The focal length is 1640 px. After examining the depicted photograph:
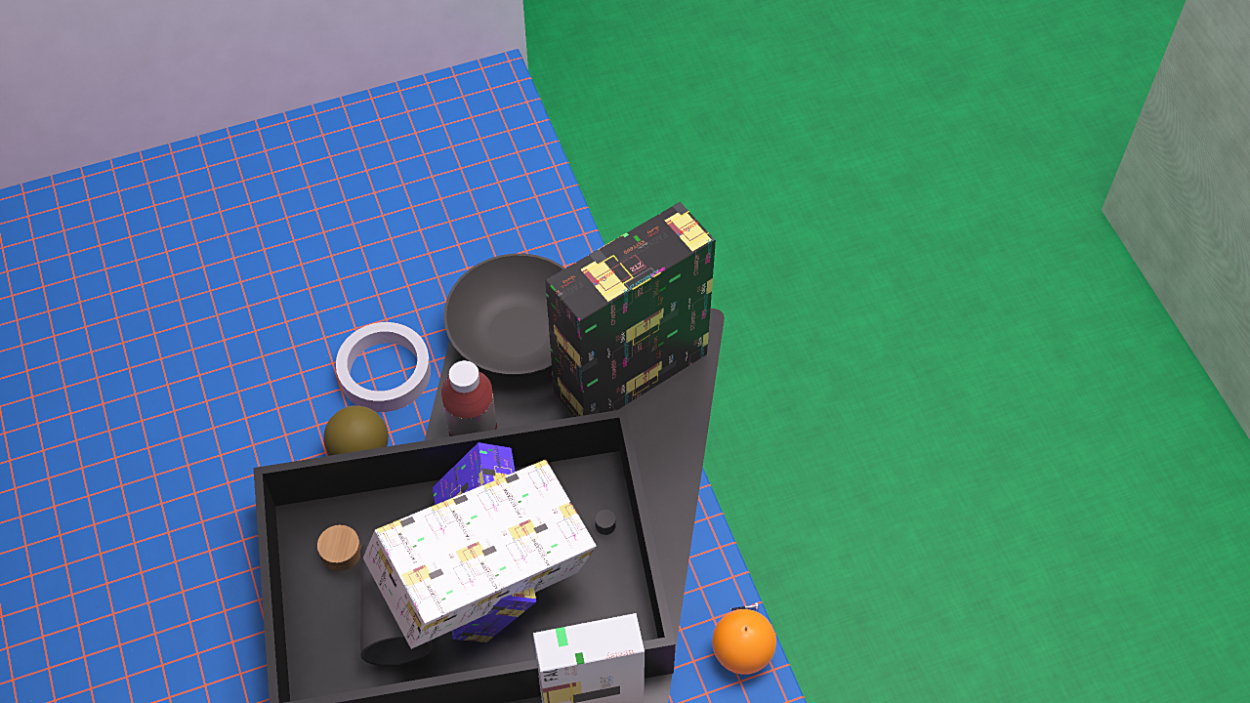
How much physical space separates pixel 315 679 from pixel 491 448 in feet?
0.924

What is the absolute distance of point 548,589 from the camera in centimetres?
165.5

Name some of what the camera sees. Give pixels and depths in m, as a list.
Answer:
- cap (605, 521): 1.676 m
- box (477, 552): 1.524 m

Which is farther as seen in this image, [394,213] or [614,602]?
[394,213]

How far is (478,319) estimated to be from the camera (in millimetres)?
1821

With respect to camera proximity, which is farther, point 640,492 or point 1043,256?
point 1043,256

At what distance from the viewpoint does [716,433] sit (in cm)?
279.0

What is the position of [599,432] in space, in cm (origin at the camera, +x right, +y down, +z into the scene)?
(-2.7, 8.3, 169.6)

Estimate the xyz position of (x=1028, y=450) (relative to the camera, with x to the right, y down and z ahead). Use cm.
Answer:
(68.1, 16.7, 277.1)

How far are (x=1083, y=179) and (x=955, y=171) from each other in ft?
0.781

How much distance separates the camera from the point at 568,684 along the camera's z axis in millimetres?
1470

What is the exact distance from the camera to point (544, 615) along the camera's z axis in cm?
164.0

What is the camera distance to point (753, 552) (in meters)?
2.672

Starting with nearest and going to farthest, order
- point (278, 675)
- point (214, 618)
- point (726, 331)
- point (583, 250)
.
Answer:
point (278, 675) < point (214, 618) < point (583, 250) < point (726, 331)

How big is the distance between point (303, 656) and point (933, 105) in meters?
1.961

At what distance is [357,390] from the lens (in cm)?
175.6

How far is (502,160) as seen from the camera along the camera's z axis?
1951 millimetres

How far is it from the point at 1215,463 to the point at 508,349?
1481 mm
